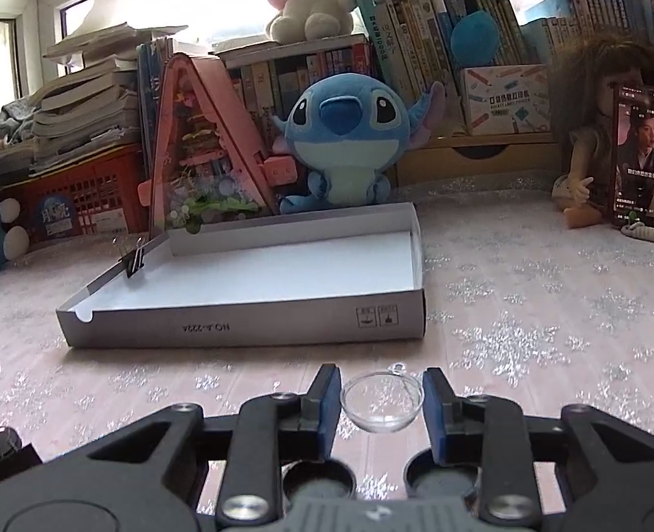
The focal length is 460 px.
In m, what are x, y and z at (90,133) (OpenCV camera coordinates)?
(-0.373, -0.202, 0.623)

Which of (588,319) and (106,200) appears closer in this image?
(588,319)

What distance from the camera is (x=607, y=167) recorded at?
46.6 centimetres

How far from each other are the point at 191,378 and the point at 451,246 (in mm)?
280

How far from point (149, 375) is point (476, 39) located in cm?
56.6

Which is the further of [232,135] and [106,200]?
[106,200]

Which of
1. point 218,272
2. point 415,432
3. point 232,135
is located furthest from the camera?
point 232,135

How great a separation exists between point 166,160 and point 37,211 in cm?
35.5

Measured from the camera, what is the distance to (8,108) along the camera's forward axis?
27.47 inches

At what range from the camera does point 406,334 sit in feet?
0.970

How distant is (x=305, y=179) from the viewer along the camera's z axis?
0.577 m

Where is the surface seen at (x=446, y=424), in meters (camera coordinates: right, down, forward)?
(0.025, 0.034, 0.092)

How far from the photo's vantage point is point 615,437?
69 millimetres

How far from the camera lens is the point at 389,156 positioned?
0.525 meters

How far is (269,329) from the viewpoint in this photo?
30.9cm

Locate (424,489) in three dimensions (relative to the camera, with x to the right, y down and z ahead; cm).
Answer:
(3.9, 9.5, 17.5)

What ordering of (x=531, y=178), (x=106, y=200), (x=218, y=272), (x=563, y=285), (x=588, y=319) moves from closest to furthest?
(x=588, y=319) < (x=563, y=285) < (x=218, y=272) < (x=531, y=178) < (x=106, y=200)

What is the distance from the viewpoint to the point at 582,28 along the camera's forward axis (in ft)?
1.688

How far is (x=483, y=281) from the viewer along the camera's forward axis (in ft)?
1.184

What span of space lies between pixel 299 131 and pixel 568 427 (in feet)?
1.616

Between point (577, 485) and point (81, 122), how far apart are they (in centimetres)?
74.9

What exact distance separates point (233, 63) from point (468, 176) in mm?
378

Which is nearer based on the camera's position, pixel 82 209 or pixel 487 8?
pixel 487 8
